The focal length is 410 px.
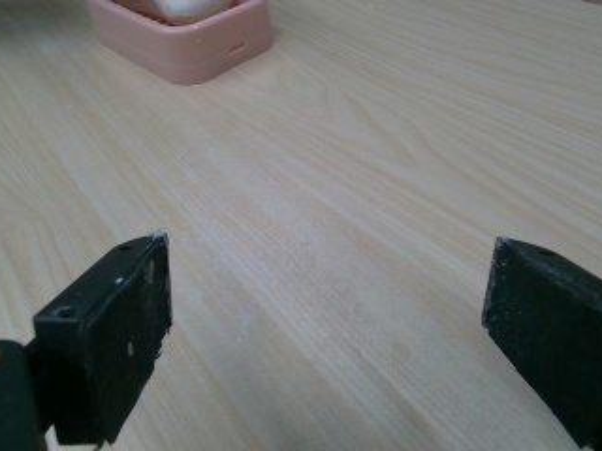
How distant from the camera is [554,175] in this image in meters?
0.190

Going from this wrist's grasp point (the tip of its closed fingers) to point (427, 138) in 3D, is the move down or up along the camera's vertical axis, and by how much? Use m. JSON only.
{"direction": "up", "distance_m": 0.051}

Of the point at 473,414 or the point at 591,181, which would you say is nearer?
the point at 473,414

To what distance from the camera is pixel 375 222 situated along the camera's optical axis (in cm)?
17.5

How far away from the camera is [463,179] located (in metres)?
0.190

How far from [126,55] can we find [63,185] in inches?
4.88

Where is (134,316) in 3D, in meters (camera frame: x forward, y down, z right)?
(0.077, 0.017, -0.032)

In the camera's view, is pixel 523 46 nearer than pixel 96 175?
No

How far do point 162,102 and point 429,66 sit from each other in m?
0.166

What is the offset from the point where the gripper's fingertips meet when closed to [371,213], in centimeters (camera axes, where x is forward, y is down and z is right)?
(6.6, -1.2, 2.5)

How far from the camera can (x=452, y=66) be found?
256 millimetres

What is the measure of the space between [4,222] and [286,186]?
5.12 inches

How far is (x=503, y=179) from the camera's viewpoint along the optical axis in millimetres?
190

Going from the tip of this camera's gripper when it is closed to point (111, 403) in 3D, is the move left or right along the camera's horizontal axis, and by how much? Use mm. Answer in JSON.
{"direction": "left", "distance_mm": 37}

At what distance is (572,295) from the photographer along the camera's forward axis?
0.072 meters

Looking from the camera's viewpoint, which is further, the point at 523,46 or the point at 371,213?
the point at 523,46

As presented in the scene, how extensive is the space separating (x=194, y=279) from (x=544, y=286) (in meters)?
0.119

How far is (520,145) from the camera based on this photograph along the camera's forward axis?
0.672 feet

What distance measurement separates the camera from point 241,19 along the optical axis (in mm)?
255

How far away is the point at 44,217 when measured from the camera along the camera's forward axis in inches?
7.18

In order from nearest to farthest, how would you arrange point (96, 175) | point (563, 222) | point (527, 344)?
point (527, 344) < point (563, 222) < point (96, 175)

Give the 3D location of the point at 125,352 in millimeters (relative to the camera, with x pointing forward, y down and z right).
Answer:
(73, 23, -32)

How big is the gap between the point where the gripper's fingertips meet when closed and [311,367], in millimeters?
46

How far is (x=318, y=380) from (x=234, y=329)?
34mm

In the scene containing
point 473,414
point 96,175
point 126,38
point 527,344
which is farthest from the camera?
point 126,38

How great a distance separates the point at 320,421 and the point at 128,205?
126mm

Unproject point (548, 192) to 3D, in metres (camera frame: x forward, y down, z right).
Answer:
(0.183, -0.015, 0.109)
